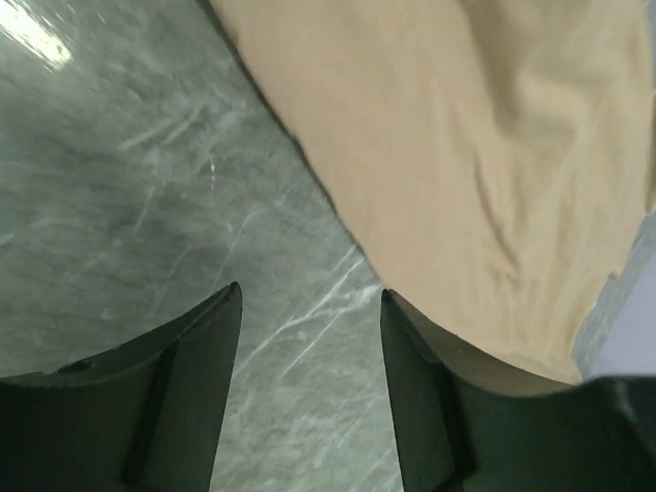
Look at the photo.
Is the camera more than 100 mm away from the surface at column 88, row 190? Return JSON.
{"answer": true}

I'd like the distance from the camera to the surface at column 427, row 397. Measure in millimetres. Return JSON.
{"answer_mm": 80}

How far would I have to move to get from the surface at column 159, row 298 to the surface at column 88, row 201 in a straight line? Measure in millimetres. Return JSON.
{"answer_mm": 54}

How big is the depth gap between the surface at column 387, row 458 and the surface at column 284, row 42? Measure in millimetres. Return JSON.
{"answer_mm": 185}

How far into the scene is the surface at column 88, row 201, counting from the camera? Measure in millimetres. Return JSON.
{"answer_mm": 156}

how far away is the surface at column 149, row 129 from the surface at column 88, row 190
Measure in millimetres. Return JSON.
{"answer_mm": 34}

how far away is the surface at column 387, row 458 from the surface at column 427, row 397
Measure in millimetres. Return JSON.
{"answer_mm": 337}

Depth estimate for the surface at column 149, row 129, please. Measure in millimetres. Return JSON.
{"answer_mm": 162}

